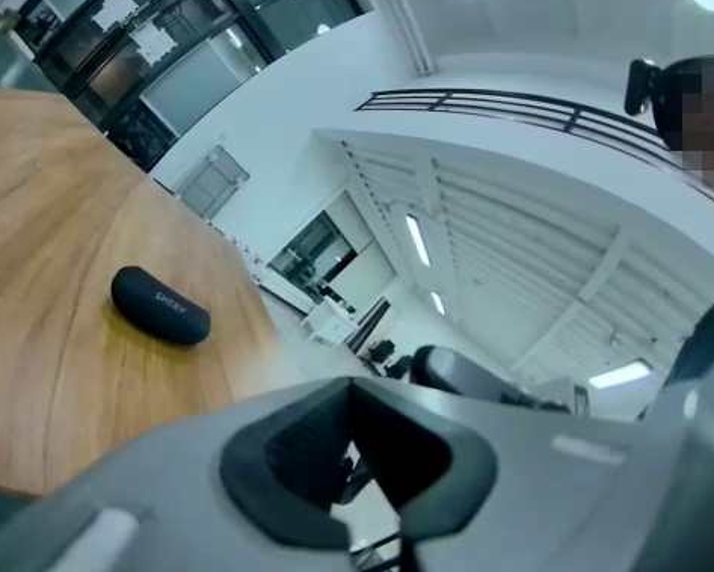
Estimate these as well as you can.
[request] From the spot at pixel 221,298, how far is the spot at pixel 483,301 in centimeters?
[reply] ~382 cm
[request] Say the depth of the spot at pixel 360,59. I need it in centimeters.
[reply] ~251 cm
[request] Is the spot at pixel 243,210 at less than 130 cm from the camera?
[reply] Nope
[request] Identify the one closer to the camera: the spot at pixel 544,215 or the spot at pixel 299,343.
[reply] The spot at pixel 544,215
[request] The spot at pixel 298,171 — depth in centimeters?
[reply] ~310 cm
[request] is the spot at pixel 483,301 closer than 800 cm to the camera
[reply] Yep
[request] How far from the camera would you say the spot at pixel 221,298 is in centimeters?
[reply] ~52 cm
